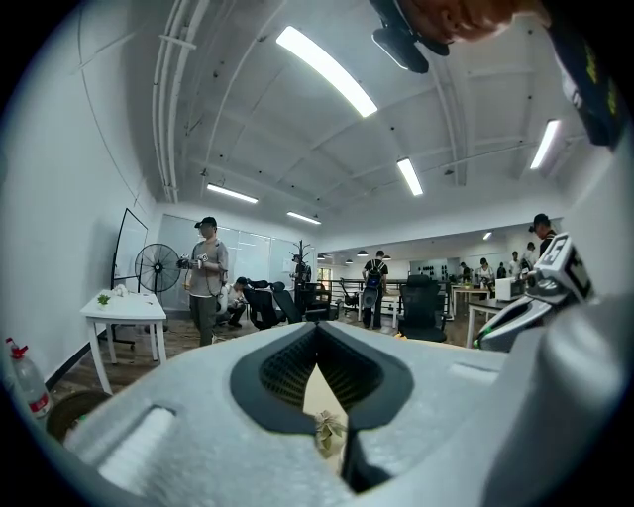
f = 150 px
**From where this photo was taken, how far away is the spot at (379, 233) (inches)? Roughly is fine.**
183 in

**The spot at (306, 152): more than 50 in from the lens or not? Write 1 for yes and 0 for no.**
1

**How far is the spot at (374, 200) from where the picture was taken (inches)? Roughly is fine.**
191 in

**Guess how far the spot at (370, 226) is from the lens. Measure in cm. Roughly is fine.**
487 cm

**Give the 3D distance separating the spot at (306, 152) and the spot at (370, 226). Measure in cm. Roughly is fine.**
314 cm

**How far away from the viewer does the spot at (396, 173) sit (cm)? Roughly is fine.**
340 cm

